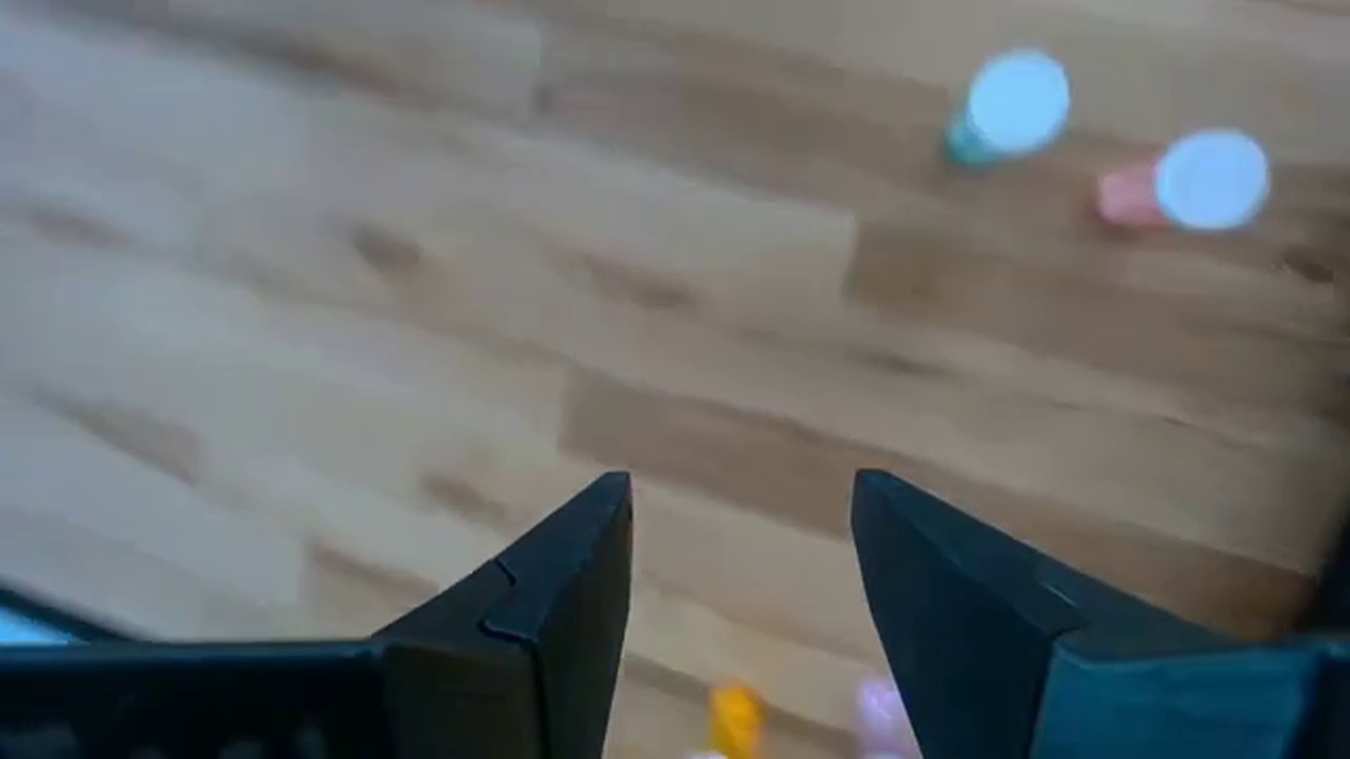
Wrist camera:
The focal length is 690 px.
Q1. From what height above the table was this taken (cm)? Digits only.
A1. 28.6

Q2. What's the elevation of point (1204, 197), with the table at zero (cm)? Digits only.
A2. 6.2

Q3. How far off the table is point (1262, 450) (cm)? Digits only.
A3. 0.0

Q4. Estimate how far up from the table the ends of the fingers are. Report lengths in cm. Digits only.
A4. 18.2

